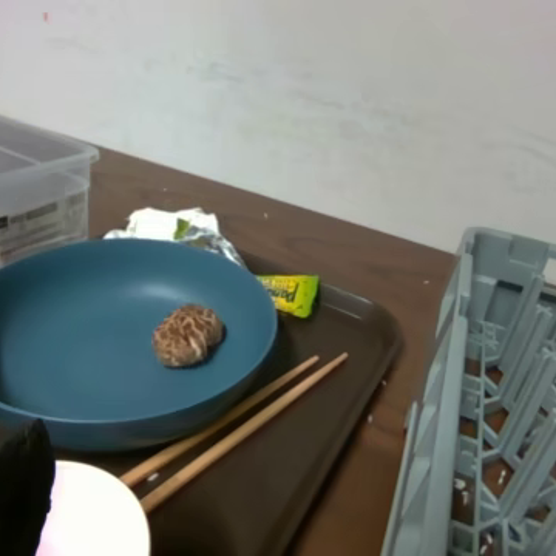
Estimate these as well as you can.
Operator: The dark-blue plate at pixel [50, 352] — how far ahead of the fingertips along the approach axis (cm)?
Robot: 22.1 centimeters from the fingertips.
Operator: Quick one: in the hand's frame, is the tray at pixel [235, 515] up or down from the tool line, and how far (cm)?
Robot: For the arm to point straight at the tray at pixel [235, 515], its up/down shift in the gripper's own frame is 15.6 centimeters down.
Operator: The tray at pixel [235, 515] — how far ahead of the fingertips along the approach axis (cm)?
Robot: 11.8 centimeters from the fingertips.
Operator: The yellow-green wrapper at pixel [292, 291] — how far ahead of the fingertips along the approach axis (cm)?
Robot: 33.9 centimeters from the fingertips.
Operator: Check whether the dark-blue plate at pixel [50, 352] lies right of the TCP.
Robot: no
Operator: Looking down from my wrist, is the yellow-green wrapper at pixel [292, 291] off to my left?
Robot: yes
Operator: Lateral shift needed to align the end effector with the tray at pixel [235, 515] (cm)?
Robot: That's 3.9 centimeters to the left.
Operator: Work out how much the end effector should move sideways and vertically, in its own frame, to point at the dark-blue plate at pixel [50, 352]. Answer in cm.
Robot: Shift 18.1 centimeters to the left and 12.3 centimeters down.
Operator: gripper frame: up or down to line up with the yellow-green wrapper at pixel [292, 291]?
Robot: Move the gripper down.
